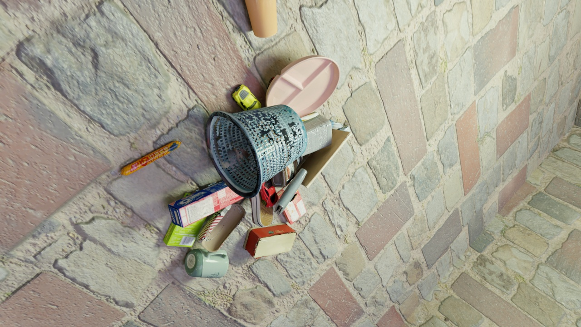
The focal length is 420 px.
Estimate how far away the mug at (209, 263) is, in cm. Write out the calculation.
Edge pixels: (184, 262), (228, 264)
Physical size ≈ 13.0 cm
Size in pixels = sqrt((228 - 184)^2 + (264 - 262)^2) = 44 px
Depth = focal length * physical size / size in pixels = 420 * 13.0 / 44 = 124.1 cm
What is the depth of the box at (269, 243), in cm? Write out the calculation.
Edge pixels: (243, 244), (295, 237)
Physical size ≈ 17.5 cm
Size in pixels = sqrt((295 - 243)^2 + (244 - 237)^2) = 52 px
Depth = focal length * physical size / size in pixels = 420 * 17.5 / 52 = 141.3 cm
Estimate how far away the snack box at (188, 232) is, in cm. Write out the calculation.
Edge pixels: (163, 241), (205, 217)
Physical size ≈ 13.5 cm
Size in pixels = sqrt((205 - 163)^2 + (241 - 217)^2) = 48 px
Depth = focal length * physical size / size in pixels = 420 * 13.5 / 48 = 118.1 cm
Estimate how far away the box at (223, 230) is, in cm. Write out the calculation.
Edge pixels: (238, 204), (202, 248)
Physical size ≈ 16.5 cm
Size in pixels = sqrt((238 - 202)^2 + (248 - 204)^2) = 57 px
Depth = focal length * physical size / size in pixels = 420 * 16.5 / 57 = 121.6 cm
